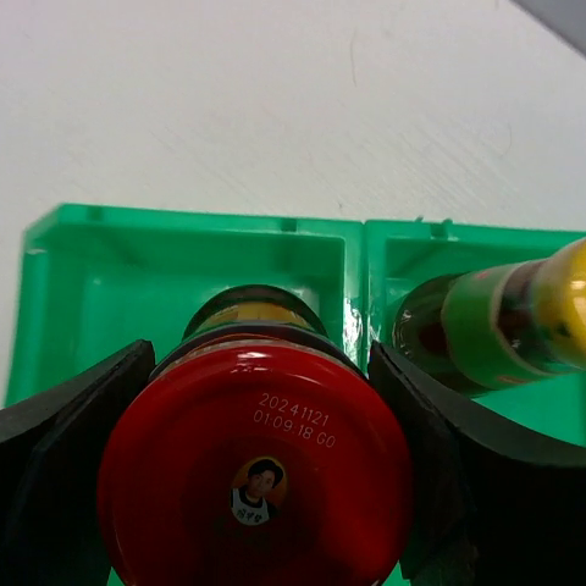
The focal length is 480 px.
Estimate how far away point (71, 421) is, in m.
0.09
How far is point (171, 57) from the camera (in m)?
0.32
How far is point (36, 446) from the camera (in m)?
0.08
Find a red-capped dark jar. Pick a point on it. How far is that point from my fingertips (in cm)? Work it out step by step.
Where the fingertips would meet: pixel (262, 353), depth ≈ 14.9 cm
Red-capped dark jar: pixel (255, 466), depth ≈ 9.4 cm
Ahead = object depth − fingertip depth = 9.4 − 14.9 = -5.5 cm
Right of the fingertips ≈ 0.1 cm
Down from the fingertips ≈ 1.6 cm
Straight-line distance = √(ahead² + right² + down²) = √((-5.5)² + 0.1² + 1.6²) = 5.7 cm
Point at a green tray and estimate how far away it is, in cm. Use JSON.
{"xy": [112, 275], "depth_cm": 29.2}
